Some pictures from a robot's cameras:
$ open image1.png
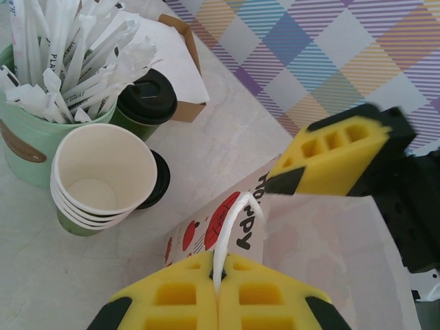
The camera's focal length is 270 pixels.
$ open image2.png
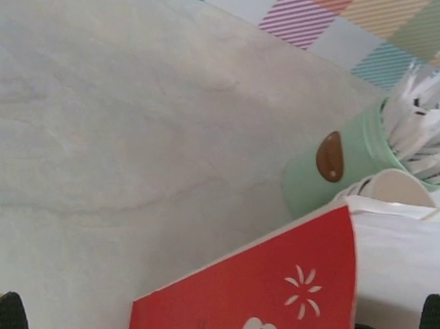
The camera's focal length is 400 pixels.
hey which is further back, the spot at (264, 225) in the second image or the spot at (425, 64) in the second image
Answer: The spot at (425, 64) in the second image.
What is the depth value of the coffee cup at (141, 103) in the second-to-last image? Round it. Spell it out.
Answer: Thirty-three centimetres.
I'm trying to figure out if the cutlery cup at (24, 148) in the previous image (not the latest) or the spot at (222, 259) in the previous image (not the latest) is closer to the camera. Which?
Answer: The spot at (222, 259) in the previous image (not the latest).
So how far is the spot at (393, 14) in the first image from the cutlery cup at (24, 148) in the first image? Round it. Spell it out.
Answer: Sixty-five centimetres.
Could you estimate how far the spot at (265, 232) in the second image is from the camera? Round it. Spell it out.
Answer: Forty-five centimetres.
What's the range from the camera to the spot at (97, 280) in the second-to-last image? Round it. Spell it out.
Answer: Thirty-four centimetres.
